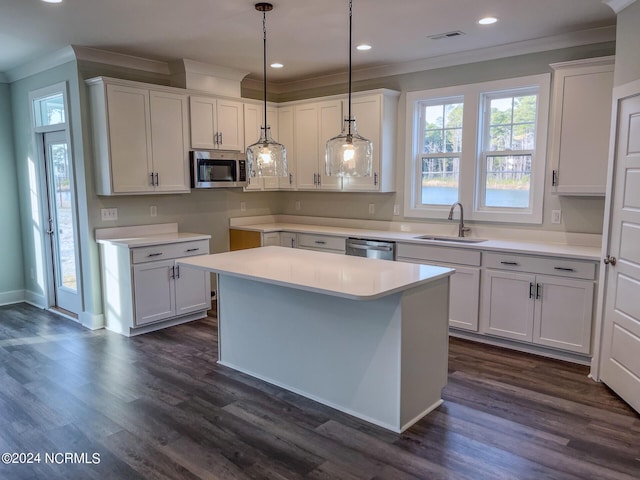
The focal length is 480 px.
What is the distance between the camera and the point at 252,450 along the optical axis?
255 centimetres

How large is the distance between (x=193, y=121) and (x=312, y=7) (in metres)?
2.11

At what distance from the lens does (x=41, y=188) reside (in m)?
5.09

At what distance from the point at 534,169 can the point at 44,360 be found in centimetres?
446

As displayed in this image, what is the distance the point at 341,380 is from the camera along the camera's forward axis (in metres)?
2.97

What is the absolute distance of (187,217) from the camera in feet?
17.4

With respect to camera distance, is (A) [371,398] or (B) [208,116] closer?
(A) [371,398]

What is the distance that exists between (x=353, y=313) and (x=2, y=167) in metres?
4.67

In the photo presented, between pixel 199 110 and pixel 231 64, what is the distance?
23.2 inches

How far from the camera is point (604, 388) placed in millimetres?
3273

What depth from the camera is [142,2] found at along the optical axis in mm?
3178

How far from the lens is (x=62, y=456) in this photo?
2506 mm

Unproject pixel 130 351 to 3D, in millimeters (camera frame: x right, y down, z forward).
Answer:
(-1603, 943, 4020)

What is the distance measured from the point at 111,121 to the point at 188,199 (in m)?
1.22

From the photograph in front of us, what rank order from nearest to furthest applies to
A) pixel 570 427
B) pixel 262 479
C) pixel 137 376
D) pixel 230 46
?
pixel 262 479 < pixel 570 427 < pixel 137 376 < pixel 230 46

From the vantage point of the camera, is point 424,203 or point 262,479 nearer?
point 262,479

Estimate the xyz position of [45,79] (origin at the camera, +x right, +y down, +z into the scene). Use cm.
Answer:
(-275, -161, 476)

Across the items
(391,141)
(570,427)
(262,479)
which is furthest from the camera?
(391,141)

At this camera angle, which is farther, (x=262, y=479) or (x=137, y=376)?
(x=137, y=376)

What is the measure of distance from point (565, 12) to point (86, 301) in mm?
4837

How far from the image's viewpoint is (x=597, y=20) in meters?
3.58

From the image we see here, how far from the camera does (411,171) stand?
5051mm

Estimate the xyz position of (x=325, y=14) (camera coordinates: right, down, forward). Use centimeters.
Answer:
(4, -163, 345)
